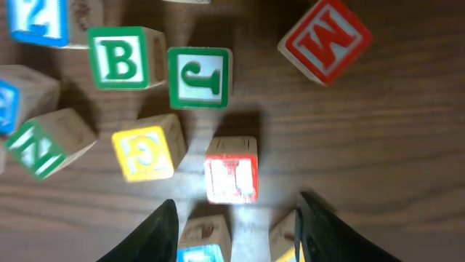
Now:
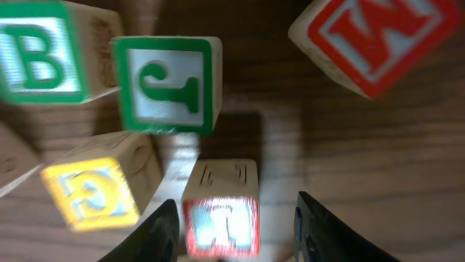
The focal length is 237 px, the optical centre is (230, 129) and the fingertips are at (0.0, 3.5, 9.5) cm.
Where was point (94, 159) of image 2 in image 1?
[146, 127]
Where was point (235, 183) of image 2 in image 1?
[241, 147]
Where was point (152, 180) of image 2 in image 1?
[181, 149]
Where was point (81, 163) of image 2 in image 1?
[138, 130]
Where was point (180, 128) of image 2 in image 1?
[206, 105]
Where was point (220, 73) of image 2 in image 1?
[231, 72]
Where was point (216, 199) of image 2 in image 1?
[227, 158]
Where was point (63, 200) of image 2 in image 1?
[122, 157]
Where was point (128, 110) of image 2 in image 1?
[174, 92]
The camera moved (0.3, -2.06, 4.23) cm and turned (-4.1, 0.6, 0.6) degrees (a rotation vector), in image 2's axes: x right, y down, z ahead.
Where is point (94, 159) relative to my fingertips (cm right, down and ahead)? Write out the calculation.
Match in image 1: (146, 127)
Lens distortion: small
Corrected for the turn = (146, 127) rotated by (4.1, -0.6, -0.6) degrees = (143, 111)
Shift in x = 143 − 94 = 49 px
Pixels from centre = 143 − 230 = -87 px
Depth = (focal length × move right − pixels from centre × move ahead) / shift = (237 × 0.3 − (-87) × 4.23) / 49 = (71.1 − (-368.01)) / 49 = 439.11 / 49 = 9.0 cm
Right of the camera = (x − centre x) × depth / focal length = (94 − 230) × 9.0 / 237 = -5.2 cm
Down from the camera = (y − centre y) × depth / focal length = (159 − 129) × 9.0 / 237 = 1.1 cm
Offset = (right, down, depth) − fingertips = (-5.2, 1.1, 9.0) − (0.0, 3.5, 9.5) = (-5.2, -2.4, -0.5) cm
Would closing now pinch that exact spot? no
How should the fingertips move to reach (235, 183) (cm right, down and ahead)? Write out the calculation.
Match in image 1: (241, 147)
Lens distortion: small
Corrected for the turn = (241, 147) rotated by (4.1, -0.6, -0.6) degrees = (239, 130)
Shift in y = 130 − 183 = -53 px
Pixels from centre = 130 − 129 = 1 px
Depth = (focal length × move down − pixels from centre × move ahead) / shift = (237 × (-2.06) − 1 × 4.23) / (-53) = (-488.22 − 4.23) / (-53) = -492.45 / (-53) = 9.3 cm
Right of the camera = (x − centre x) × depth / focal length = (235 − 230) × 9.3 / 237 = 0.2 cm
Down from the camera = (y − centre y) × depth / focal length = (183 − 129) × 9.3 / 237 = 2.1 cm
Offset = (right, down, depth) − fingertips = (0.2, 2.1, 9.3) − (0.0, 3.5, 9.5) = (0.2, -1.4, -0.2) cm
Would closing now pinch that exact spot? maybe
